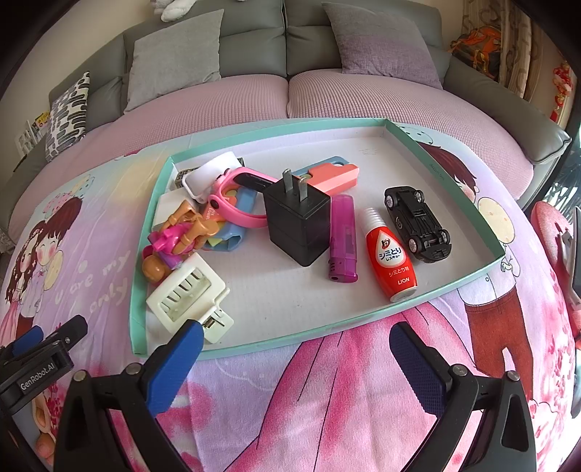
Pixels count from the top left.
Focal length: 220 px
Query: hey, quick one: if someone slid the teal-rimmed tray seen at x=326, y=308 over to the pink sofa cushion seen at x=362, y=94, would it be getting closer to the camera or farther from it?
Result: farther
Query: hey, quick one: which side does the black toy car need to scoot toward to be centred horizontally in the picture?
Result: left
Query: To reach the pink sofa cushion seen at x=362, y=94 in this image, which way should the black plug adapter go vertically?
Result: up
Query: Would a finger opening of 3 cm be wide enough for the purple lighter? Write 1 for yes and 0 for no.
Result: 1
Query: Toward the cream hair clip seen at x=185, y=294, how far does the pink sofa cushion seen at x=362, y=94 need to go in each camera direction: left/right, up/down, forward/back? Give it in centimeters. A rough figure will do.
Result: 22 left, then 38 down, then 25 back
